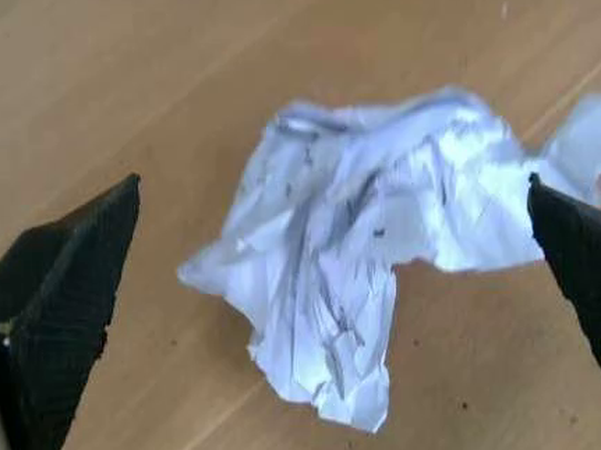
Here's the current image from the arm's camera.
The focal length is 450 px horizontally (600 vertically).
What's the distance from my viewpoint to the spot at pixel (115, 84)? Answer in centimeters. 26.2cm.
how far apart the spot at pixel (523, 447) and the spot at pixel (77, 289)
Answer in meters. 0.167m.
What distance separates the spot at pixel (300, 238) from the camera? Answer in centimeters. 15.5cm.
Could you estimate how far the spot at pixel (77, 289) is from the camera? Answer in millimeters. 86mm.
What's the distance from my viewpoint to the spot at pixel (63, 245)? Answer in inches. 3.4in.
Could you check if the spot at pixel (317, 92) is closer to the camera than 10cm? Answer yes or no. No.
